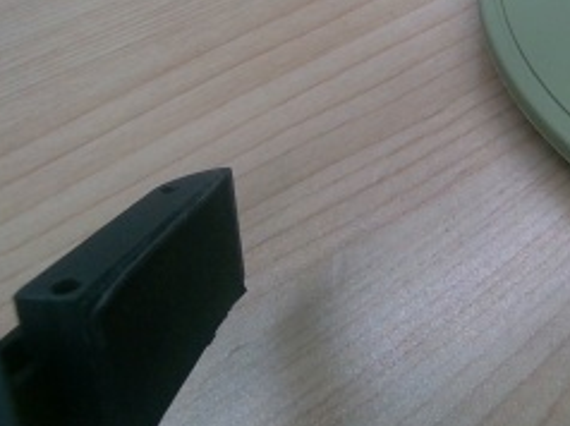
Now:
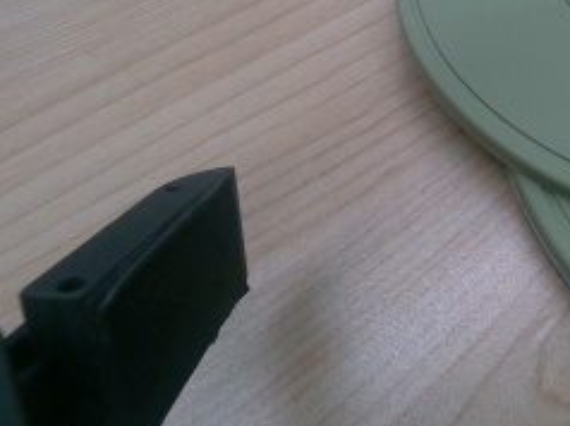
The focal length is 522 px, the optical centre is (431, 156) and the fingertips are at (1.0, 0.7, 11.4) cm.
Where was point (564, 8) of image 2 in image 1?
out of view
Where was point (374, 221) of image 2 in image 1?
[452, 220]
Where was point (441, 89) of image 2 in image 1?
[514, 81]
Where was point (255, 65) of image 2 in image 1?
[327, 58]
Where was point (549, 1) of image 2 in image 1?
out of view
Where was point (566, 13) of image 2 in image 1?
out of view
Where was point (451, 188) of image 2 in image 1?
[530, 190]
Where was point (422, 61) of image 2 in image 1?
[498, 52]
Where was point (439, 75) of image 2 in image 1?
[513, 66]
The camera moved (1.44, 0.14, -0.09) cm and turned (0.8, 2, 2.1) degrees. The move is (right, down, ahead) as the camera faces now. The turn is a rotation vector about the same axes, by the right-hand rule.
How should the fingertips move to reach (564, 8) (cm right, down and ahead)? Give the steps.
In image 1: out of view, so can't triangulate
Depth ~ 12.9 cm
Right of the camera = (x - centre x) * depth / focal length = (564 - 431) * 12.9 / 522 = 3.3 cm
Down from the camera = (y - centre y) * depth / focal length = (8 - 156) * 12.9 / 522 = -3.7 cm
From the fingertips = (right, down, depth) - fingertips = (3.3, -3.7, 12.9) - (1.0, 0.7, 11.4) = (2.3, -4.4, 1.5) cm
Between the fingers? no
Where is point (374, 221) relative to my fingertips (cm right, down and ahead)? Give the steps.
In image 1: (452, 220)
Lens distortion: small
Corrected for the turn = (452, 220) rotated by (-0.8, -2, -2.1) degrees = (436, 227)
Shift in x = 436 - 374 = 62 px
Pixels from centre = 436 - 431 = 5 px
Depth = (focal length * move right - pixels from centre * move ahead) / shift = (522 * 1.44 - 5 * (-0.09)) / 62 = (751.68 - (-0.45)) / 62 = 752.13 / 62 = 12.1 cm
Right of the camera = (x - centre x) * depth / focal length = (374 - 431) * 12.1 / 522 = -1.3 cm
Down from the camera = (y - centre y) * depth / focal length = (221 - 156) * 12.1 / 522 = 1.5 cm
From the fingertips = (right, down, depth) - fingertips = (-1.3, 1.5, 12.1) - (1.0, 0.7, 11.4) = (-2.3, 0.8, 0.7) cm
Between the fingers? maybe
